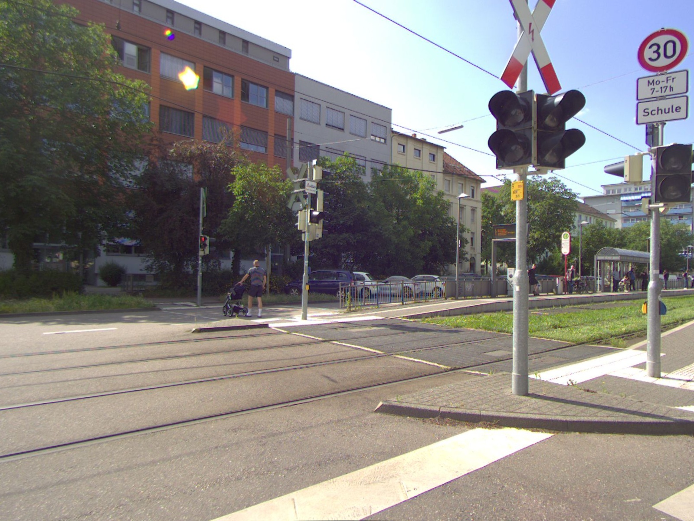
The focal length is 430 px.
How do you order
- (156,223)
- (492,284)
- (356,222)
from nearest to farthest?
1. (492,284)
2. (156,223)
3. (356,222)

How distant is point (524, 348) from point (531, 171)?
14.3 feet

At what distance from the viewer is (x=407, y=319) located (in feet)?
40.1

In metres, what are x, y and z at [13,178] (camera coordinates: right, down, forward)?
(-15.21, -3.60, 19.63)

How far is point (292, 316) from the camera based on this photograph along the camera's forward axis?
12.3m

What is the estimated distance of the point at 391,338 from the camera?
8819mm

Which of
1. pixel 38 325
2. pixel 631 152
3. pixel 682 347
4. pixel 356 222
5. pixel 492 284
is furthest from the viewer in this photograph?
pixel 356 222

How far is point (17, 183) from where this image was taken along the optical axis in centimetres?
1900

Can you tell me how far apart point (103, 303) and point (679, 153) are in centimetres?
1683

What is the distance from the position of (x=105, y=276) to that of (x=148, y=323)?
2381 cm

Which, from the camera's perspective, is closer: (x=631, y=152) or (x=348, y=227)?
(x=631, y=152)

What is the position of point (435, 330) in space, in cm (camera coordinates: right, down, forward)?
(210, 159, 1010)

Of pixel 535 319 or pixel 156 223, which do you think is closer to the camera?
pixel 535 319

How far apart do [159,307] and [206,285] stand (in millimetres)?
8029

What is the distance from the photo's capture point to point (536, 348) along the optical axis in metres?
8.08

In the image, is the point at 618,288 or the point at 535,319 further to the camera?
the point at 618,288

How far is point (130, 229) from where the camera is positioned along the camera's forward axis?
24.8 meters

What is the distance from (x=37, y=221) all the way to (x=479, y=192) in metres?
70.4

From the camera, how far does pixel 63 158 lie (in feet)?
60.8

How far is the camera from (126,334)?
28.5 ft

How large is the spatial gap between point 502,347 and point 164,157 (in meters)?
23.6

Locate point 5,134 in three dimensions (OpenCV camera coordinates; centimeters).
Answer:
(-1424, -504, 1797)

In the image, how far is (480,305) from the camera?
54.0 ft
